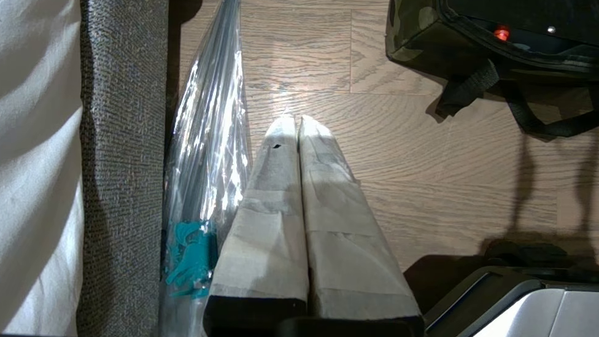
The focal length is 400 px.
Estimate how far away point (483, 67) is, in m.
0.48
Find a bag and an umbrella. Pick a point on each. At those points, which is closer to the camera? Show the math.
Bag: pixel (537, 22), depth ≈ 45.9 cm
Umbrella: pixel (207, 162), depth ≈ 55.9 cm
Comparison: 45.9 < 55.9
Closer: bag
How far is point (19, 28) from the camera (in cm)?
21.2
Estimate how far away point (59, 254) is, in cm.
25.1
